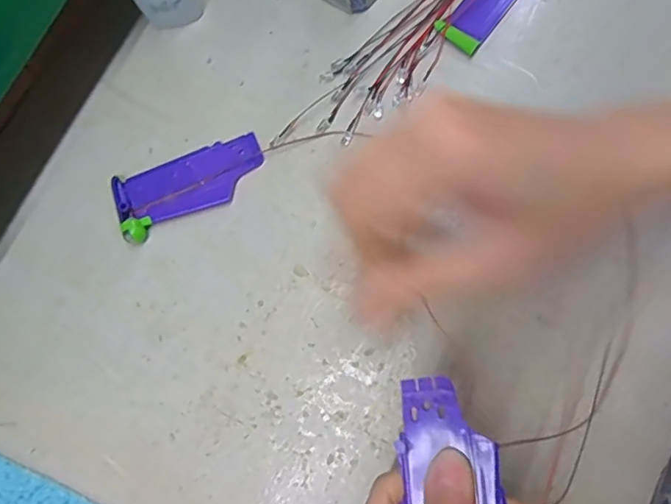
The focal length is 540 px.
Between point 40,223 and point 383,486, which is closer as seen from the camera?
point 383,486

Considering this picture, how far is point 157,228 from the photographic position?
336mm

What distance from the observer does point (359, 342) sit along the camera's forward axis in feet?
1.016

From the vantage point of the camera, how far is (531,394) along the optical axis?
0.949 feet

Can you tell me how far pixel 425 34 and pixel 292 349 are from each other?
8.34 inches

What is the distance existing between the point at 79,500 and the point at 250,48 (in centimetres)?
28.1

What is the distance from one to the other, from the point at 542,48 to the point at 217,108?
21.0 cm

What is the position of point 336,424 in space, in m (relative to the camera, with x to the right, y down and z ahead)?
(0.002, 0.095, 0.304)

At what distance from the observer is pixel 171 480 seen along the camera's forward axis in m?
0.309

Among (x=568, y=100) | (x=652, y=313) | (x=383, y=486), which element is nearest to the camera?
(x=383, y=486)

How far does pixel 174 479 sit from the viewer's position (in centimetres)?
30.9

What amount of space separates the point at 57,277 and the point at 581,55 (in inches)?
13.72

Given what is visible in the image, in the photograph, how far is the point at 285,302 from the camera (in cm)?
31.9

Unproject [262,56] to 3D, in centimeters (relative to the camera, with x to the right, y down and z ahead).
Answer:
(-4.6, -12.6, 35.0)

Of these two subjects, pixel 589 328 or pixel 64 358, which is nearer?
pixel 589 328

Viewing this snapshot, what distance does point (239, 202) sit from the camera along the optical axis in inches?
13.11

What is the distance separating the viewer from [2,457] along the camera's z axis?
1.066ft

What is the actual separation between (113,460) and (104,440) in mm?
12

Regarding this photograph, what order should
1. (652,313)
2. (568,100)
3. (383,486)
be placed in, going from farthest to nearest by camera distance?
(568,100), (652,313), (383,486)

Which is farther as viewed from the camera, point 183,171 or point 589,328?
point 183,171

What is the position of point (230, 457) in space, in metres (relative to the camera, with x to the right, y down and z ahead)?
(-0.056, 0.112, 0.308)

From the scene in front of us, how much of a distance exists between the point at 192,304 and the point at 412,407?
0.158 metres

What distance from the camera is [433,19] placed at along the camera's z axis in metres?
0.333
